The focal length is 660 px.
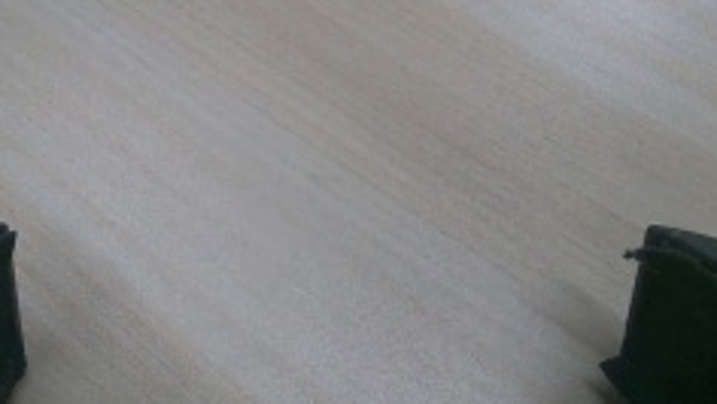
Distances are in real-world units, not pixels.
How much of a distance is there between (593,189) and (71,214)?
90 mm

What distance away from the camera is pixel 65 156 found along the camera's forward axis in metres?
0.110

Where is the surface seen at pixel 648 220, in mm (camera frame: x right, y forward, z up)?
(48, 120, -3)

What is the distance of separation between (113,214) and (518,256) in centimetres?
6.7

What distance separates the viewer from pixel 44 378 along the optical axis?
0.304ft

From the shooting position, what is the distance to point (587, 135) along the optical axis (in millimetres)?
126

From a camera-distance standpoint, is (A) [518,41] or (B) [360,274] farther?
(A) [518,41]

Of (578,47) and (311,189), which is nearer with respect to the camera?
(311,189)

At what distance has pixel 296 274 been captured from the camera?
0.348ft

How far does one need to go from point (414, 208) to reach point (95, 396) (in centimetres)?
6.0

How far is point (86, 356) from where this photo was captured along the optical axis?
9.5 cm

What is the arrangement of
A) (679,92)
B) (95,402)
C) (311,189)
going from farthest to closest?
(679,92), (311,189), (95,402)

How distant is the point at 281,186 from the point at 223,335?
0.028 meters

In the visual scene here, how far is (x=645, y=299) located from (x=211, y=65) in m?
0.082

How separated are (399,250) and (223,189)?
0.031 meters

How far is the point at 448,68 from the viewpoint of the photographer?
13.0cm

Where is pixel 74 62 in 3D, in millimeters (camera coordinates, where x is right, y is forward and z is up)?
(-54, 120, 27)

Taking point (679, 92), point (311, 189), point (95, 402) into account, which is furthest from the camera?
point (679, 92)

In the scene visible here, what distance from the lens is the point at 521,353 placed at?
0.346ft

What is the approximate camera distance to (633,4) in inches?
5.64

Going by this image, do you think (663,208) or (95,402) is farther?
(663,208)

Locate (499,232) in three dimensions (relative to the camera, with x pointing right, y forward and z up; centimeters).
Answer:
(2.3, 11.5, -0.5)

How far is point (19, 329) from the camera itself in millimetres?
88
